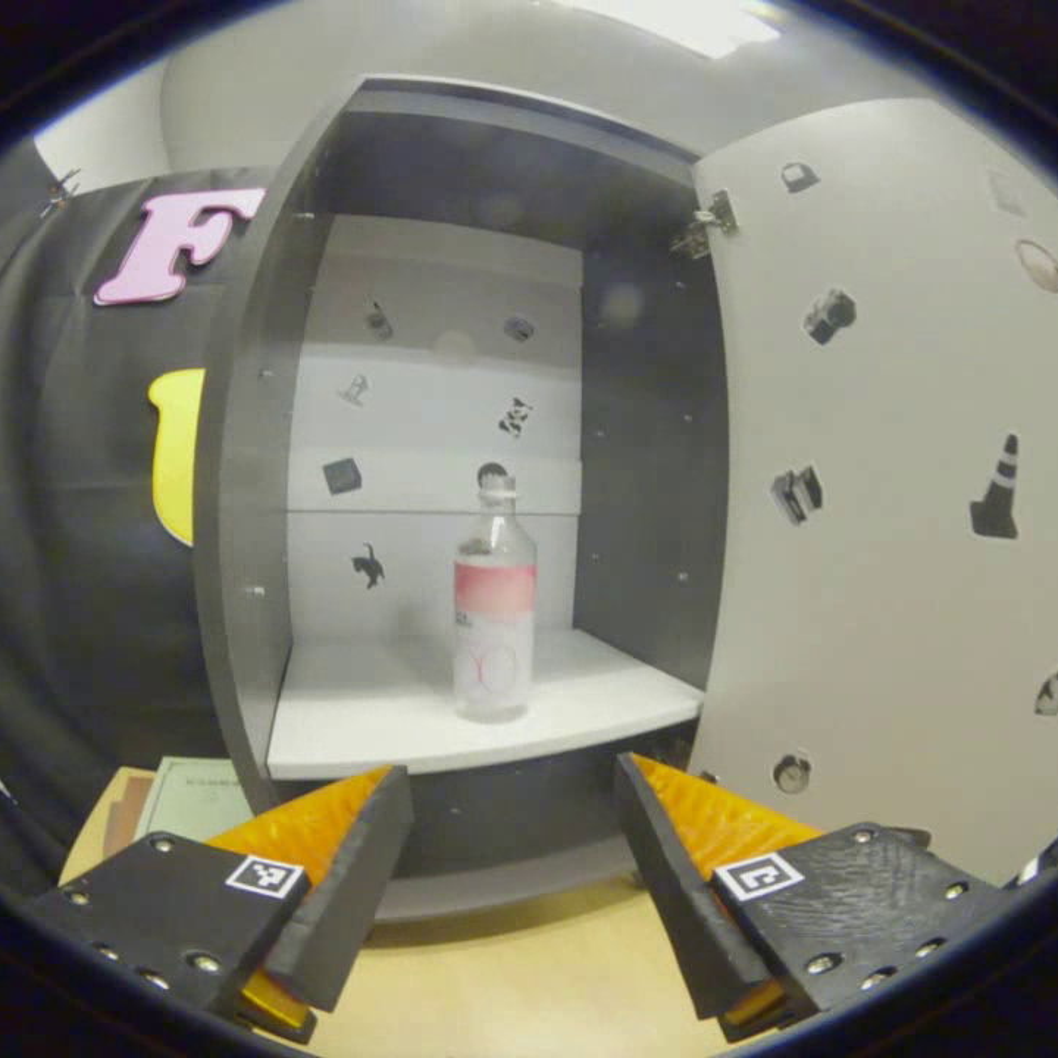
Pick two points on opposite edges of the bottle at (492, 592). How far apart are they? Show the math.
Physical size ≈ 5.7 cm
Endpoints: (454, 592), (535, 592)
Apparent size = 535 - 454 = 81 px
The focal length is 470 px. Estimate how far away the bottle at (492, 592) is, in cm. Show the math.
Distance from the camera = focal length · physical size / apparent size = 470 · 5.7 / 81 = 33.1 cm
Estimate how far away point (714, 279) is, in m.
0.328
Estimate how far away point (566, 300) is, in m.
0.563
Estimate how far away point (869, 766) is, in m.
0.194
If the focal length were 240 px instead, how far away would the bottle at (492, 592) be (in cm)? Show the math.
Distance from the camera = focal length · physical size / apparent size = 240 · 5.7 / 81 = 16.9 cm
